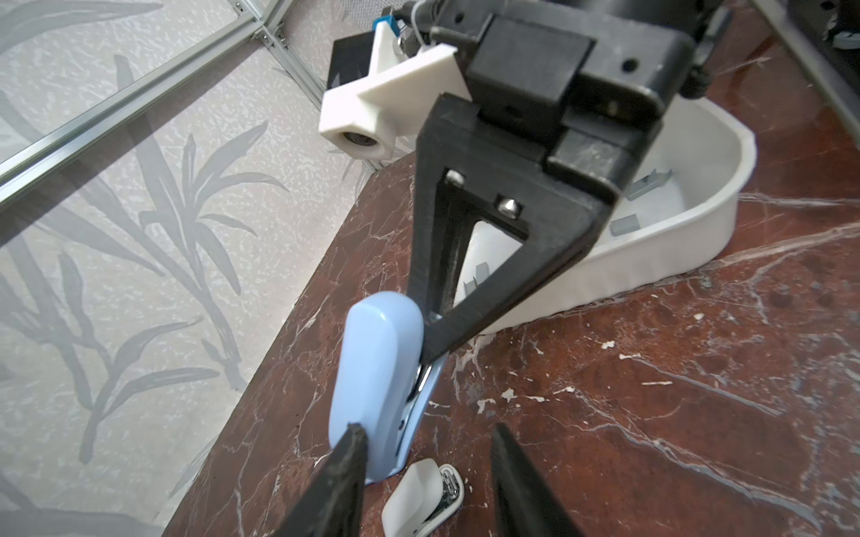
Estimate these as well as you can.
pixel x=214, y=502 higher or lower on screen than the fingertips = lower
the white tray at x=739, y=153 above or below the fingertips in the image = above
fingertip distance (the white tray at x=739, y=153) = 9 in
